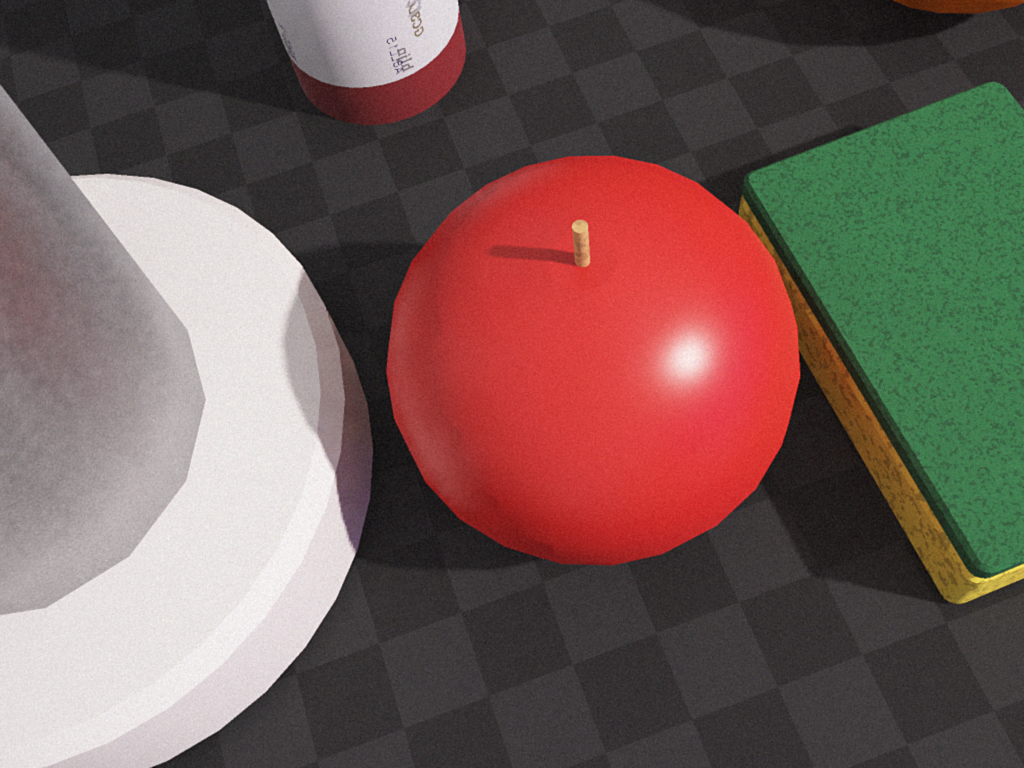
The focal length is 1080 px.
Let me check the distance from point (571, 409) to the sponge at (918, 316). Looks like 0.090 meters.
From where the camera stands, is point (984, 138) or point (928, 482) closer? The nearer one is point (928, 482).
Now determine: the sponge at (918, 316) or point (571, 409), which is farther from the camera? The sponge at (918, 316) is farther.
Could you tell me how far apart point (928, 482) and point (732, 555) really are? Estimated: 0.044 meters.
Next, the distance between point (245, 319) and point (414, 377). ~0.055 meters
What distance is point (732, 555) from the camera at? It's about 0.231 meters away.
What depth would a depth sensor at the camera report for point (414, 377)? Looks like 0.191 meters.
